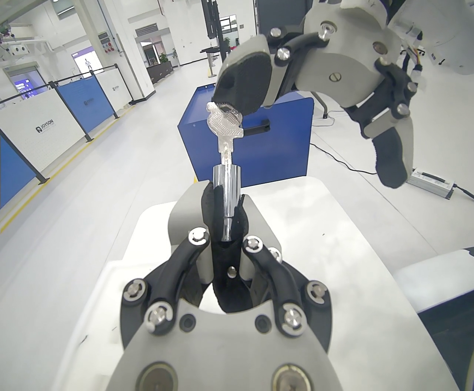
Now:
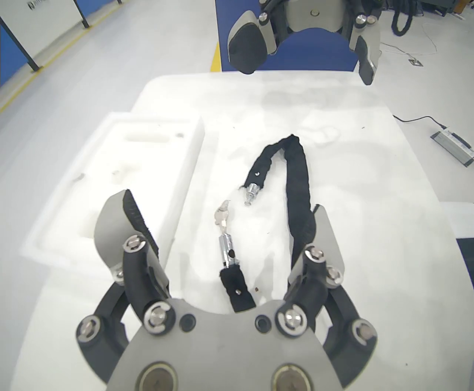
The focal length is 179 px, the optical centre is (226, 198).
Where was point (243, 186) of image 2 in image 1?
hidden
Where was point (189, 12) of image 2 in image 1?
[173, 119]
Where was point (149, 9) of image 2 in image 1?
[141, 121]
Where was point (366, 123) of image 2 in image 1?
[326, 228]
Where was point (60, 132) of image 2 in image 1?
[64, 241]
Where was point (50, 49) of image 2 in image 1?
[56, 162]
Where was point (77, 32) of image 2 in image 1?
[81, 145]
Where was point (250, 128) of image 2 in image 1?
hidden
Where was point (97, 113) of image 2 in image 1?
[99, 217]
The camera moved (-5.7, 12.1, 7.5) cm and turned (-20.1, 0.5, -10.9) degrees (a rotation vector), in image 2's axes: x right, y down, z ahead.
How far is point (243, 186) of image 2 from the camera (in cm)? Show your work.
In image 1: hidden, so can't triangulate
Estimated depth ≈ 29.0 cm
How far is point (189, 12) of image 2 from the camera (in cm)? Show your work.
In image 1: (173, 119)
Lens distortion: too large to triangulate
Estimated depth ≈ 258.3 cm
